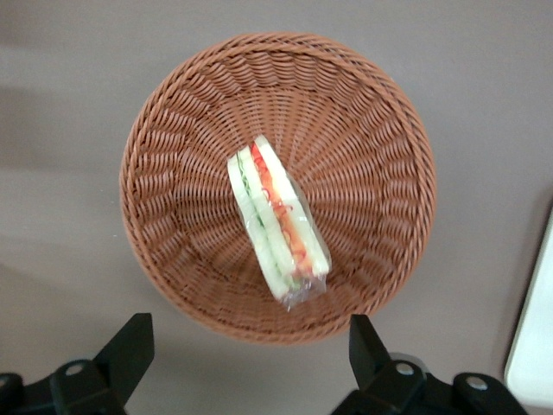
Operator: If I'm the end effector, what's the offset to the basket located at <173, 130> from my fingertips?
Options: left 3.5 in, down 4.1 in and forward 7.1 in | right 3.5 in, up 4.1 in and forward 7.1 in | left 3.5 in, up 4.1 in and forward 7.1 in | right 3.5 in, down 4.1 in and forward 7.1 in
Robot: left 3.5 in, up 4.1 in and forward 7.1 in
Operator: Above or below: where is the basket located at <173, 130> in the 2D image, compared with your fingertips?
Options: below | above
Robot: above
